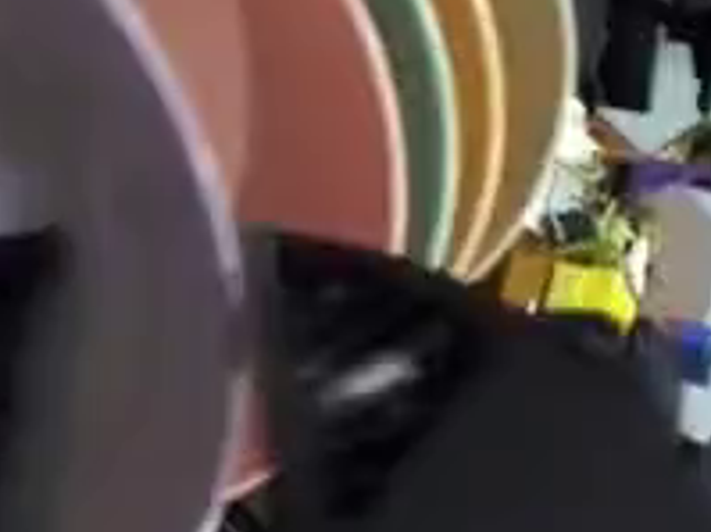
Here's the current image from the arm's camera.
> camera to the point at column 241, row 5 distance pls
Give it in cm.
Roughly 25.6 centimeters from the viewpoint.
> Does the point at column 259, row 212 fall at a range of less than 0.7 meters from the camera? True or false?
true
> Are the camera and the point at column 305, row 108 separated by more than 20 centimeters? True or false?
true
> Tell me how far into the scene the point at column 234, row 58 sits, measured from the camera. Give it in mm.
About 263 millimeters from the camera.
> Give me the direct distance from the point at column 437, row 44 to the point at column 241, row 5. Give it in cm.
It comes to 3.9 centimeters.
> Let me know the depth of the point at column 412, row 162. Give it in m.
Close to 0.261 meters.
